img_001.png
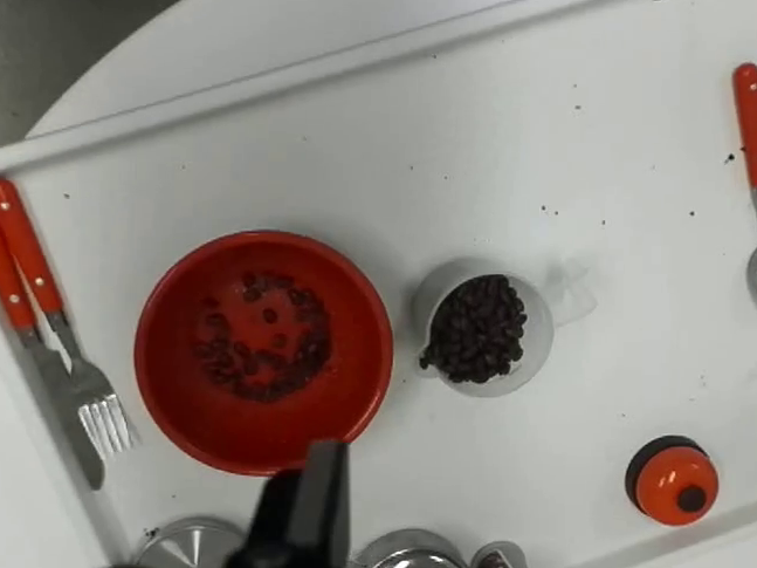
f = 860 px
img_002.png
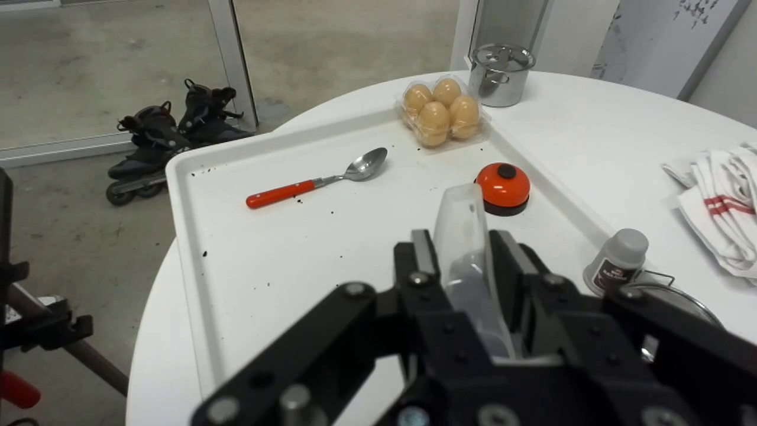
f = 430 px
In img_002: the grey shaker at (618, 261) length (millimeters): 74
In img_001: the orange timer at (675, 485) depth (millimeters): 654
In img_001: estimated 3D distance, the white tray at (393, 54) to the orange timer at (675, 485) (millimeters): 373
